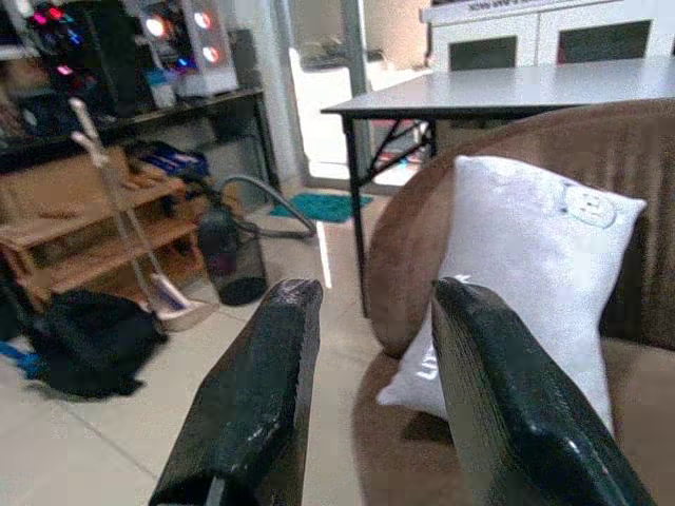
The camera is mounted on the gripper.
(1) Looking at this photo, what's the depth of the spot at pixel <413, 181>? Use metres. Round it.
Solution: Approx. 0.74 m
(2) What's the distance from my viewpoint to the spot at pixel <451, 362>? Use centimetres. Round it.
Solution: Approx. 9 cm
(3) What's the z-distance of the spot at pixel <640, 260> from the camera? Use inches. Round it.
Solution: Approx. 26 in
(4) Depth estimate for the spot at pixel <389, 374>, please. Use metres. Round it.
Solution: Approx. 0.71 m
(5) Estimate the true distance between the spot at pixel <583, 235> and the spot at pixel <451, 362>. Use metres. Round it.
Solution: Approx. 0.57 m
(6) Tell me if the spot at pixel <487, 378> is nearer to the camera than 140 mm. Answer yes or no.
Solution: Yes
